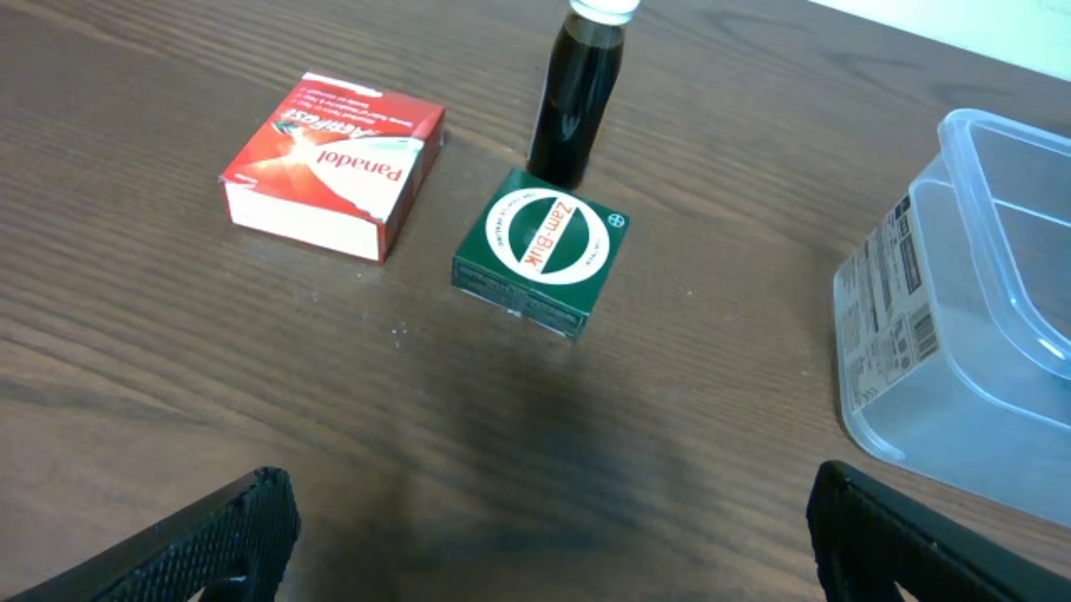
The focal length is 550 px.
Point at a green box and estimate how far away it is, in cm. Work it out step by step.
Pixel: (538, 251)
Endpoints: (476, 223), (605, 279)
Apparent size = √((605 − 476)² + (279 − 223)²) = 141 px
True size ≈ 6.2 cm
Distance from the camera = focal length × true size / apparent size = 550 × 6.2 / 141 = 24.2 cm
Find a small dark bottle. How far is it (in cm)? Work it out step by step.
Pixel: (589, 47)
Endpoints: (546, 78), (609, 96)
Apparent size = √((609 − 546)² + (96 − 78)²) = 66 px
True size ≈ 3.0 cm
Distance from the camera = focal length × true size / apparent size = 550 × 3.0 / 66 = 25.0 cm
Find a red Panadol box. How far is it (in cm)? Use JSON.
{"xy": [325, 174], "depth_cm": 23.4}
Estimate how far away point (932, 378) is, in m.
0.19
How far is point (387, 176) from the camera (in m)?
0.24
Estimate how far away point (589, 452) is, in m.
0.21
